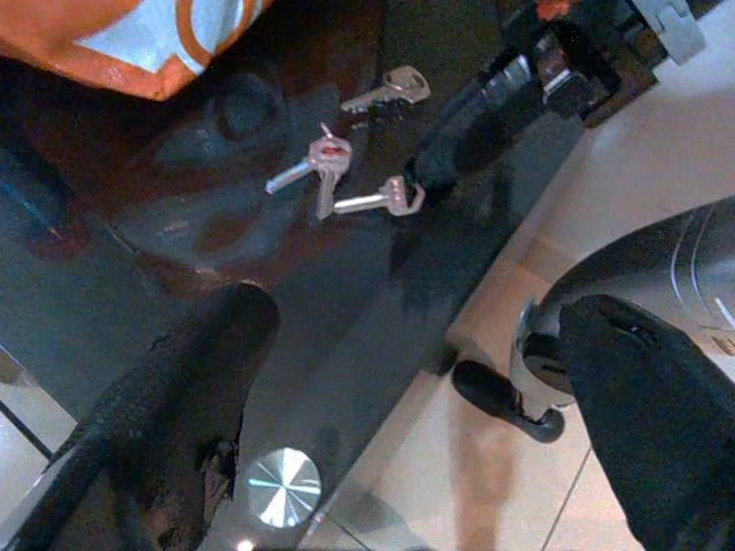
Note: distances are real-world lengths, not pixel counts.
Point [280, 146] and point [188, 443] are 211mm apart.
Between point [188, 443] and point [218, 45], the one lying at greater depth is point [218, 45].
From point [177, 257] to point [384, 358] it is 113mm.
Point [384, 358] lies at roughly 212mm from the camera.
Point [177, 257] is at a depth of 230mm.
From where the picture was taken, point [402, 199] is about 229mm away.
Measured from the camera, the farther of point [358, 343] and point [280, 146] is point [280, 146].
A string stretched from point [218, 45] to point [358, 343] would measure 195mm.
